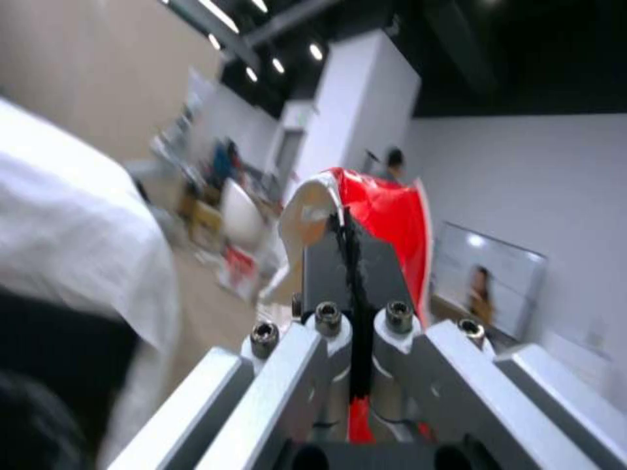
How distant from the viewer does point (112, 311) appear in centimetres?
76.0

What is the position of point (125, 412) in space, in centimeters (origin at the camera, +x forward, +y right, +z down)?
(76.6, -45.8, 32.3)

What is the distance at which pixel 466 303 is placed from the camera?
9.181 ft

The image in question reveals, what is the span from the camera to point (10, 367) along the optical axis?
2.317ft

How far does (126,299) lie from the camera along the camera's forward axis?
776mm

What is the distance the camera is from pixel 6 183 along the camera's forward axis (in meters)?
0.671

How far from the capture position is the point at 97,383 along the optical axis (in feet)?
2.508

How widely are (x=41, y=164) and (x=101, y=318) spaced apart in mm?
291

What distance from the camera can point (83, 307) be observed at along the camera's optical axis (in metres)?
0.738

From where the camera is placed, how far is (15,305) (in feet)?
2.185

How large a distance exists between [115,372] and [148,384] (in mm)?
78

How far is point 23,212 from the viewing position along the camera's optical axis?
2.249 feet

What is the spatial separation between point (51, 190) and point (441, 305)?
2.950m

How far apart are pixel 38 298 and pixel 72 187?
0.661 ft

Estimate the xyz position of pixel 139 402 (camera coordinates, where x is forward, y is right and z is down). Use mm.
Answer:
(778, -430, 310)

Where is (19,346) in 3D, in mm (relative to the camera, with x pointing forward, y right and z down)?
(705, -654, 187)

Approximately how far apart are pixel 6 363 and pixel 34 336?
6.8cm

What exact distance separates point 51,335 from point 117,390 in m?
0.171
